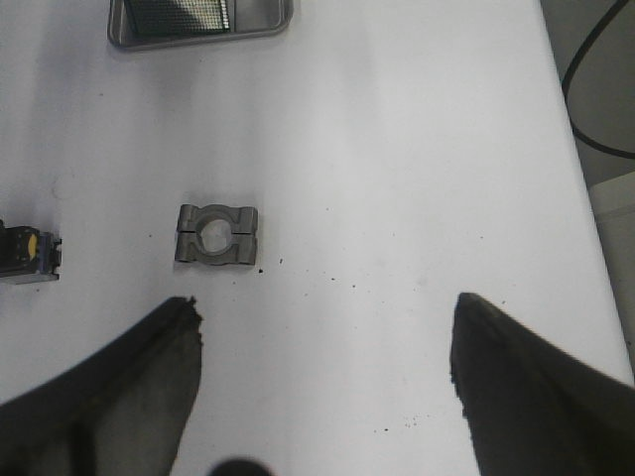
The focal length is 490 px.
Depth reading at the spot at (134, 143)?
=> Approx. 36.1 cm.
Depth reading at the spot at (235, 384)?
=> Approx. 30.1 cm.
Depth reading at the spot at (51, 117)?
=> Approx. 37.5 cm.
